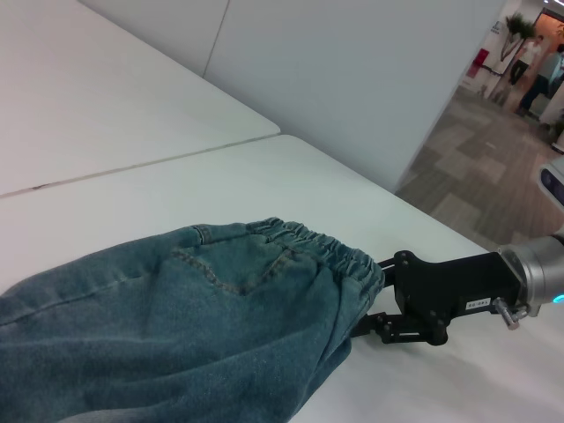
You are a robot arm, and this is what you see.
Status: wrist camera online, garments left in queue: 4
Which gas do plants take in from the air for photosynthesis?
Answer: Carbon dioxide
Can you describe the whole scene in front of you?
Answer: A blue denim garment with a gathered elastic waist lies on a white table, and a black gripper on a robot arm is at its edge. A grey panel stands behind the table. Beyond it, there is a floor in grey and brown tones, with people and some greenery in the far corner.
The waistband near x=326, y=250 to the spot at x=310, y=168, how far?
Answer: Just about 28.3 centimeters.
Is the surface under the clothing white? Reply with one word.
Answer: Yes
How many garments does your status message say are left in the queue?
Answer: The status message says 4 garments are left in the queue.
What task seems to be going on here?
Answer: A robot arm seems to be handling a denim garment on a table, perhaps to fold or straighten it.
